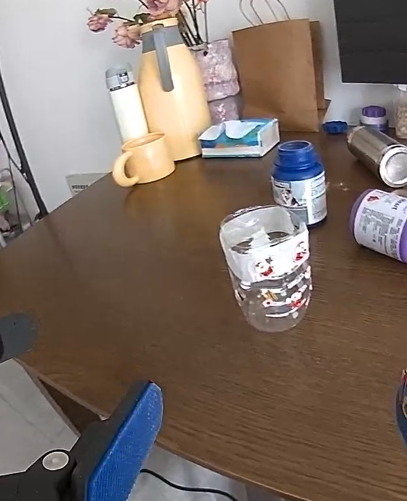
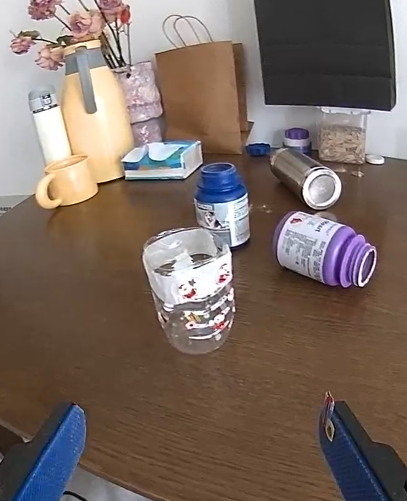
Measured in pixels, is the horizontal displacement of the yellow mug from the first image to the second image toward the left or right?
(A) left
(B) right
A
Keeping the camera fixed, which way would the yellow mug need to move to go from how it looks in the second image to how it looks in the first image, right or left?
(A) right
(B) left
A
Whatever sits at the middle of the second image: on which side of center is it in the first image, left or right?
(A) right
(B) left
A
